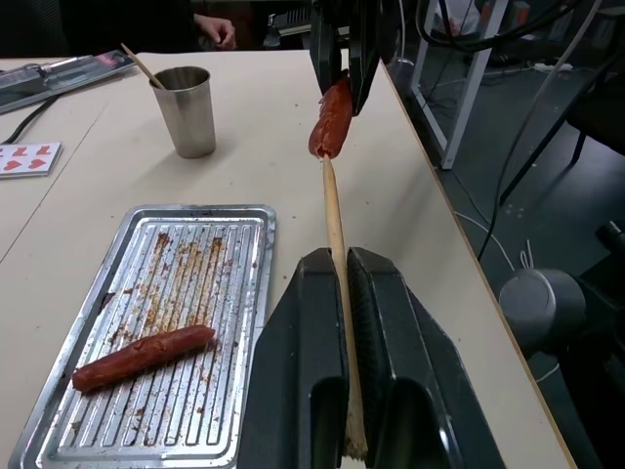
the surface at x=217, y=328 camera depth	27 centimetres.
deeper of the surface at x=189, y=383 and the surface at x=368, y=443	The surface at x=189, y=383.
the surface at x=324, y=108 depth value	20 centimetres.
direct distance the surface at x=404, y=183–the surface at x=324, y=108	23 centimetres.
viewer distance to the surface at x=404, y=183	41 centimetres.
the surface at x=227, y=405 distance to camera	24 centimetres.
